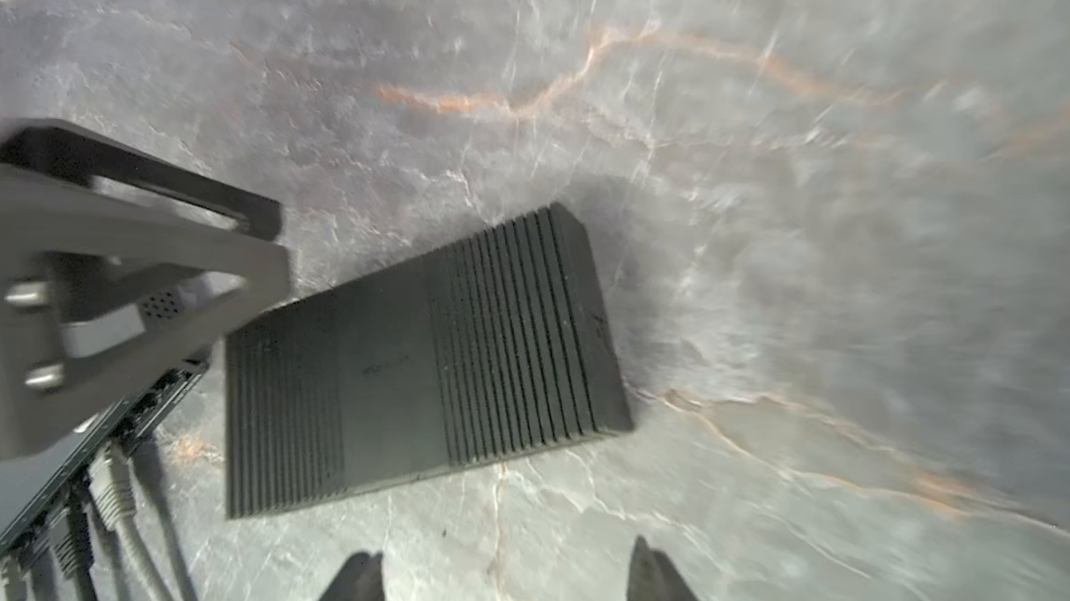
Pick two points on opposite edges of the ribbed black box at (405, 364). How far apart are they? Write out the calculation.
Real size ≈ 6.4 cm
Endpoints: (384, 269), (431, 474)
Apparent size = √((431 - 384)² + (474 - 269)²) = 210 px
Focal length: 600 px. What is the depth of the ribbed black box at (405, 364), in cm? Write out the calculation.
Distance from the camera = focal length · real size / apparent size = 600 · 6.4 / 210 = 18.3 cm
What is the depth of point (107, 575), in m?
0.259
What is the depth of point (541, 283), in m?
0.178
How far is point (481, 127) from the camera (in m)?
0.236
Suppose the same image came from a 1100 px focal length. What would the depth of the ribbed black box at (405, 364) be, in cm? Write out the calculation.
Distance from the camera = focal length · real size / apparent size = 1100 · 6.4 / 210 = 33.5 cm
